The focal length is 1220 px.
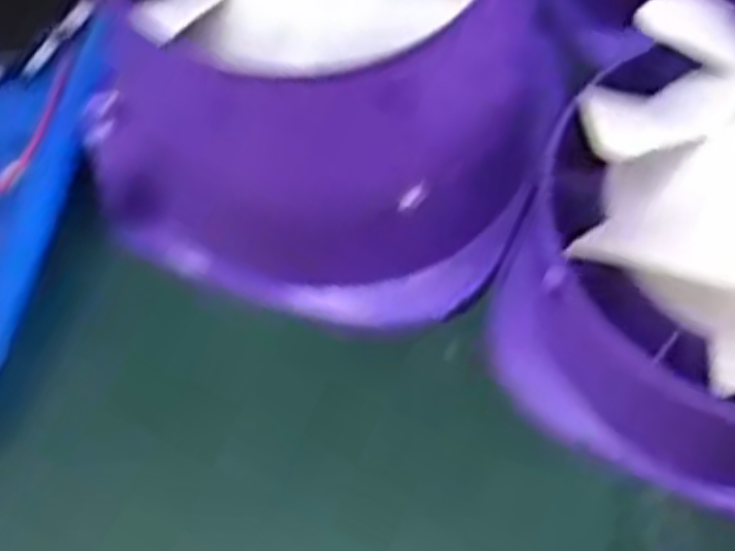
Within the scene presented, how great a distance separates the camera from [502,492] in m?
0.38

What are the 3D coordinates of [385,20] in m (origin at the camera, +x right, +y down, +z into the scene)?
(0.005, -0.068, 0.317)

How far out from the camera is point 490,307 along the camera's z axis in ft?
1.18

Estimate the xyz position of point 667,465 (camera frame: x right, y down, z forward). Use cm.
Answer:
(8.1, 5.1, 33.5)

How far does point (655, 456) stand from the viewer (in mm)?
335

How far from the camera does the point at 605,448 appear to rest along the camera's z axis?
34.2cm

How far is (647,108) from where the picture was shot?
1.070 ft

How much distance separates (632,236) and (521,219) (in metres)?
0.04

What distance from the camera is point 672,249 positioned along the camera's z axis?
0.998 feet

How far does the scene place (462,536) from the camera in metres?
0.38

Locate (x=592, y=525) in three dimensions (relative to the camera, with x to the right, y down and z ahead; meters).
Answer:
(0.068, 0.075, 0.374)

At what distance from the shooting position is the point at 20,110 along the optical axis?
401 mm

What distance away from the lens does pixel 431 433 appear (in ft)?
1.25

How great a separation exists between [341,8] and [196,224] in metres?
0.09

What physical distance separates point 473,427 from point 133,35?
0.16 m
